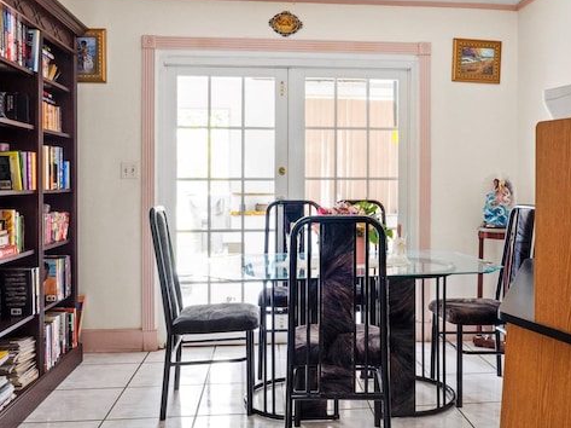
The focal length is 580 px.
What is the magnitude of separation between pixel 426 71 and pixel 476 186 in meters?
0.91

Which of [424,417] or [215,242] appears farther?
[215,242]

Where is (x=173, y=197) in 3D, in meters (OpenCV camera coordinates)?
(-0.80, -0.12, 4.17)

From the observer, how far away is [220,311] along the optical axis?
2.96 m

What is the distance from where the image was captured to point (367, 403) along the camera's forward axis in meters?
3.01

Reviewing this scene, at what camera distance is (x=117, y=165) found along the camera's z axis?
4.01m

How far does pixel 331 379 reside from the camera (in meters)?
2.35

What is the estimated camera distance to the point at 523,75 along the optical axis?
402 cm

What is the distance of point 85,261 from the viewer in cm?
407

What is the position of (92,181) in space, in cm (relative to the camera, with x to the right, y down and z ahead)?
(-131, -22, 402)

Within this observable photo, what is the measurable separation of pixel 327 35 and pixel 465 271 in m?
2.11

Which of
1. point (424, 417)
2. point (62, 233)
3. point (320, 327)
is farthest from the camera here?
point (62, 233)

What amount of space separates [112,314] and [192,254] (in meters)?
0.67

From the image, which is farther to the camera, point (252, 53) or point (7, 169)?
point (252, 53)

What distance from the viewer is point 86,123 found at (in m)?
3.99

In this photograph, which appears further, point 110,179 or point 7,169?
point 110,179

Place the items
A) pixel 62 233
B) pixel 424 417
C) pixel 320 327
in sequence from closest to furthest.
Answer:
pixel 320 327, pixel 424 417, pixel 62 233

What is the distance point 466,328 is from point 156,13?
315 cm

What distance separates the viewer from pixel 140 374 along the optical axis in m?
3.60

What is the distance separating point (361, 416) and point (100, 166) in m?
2.40

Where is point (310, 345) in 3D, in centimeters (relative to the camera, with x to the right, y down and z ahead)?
(11, 55, 245)

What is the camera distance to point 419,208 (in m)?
4.13

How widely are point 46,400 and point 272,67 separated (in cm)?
254
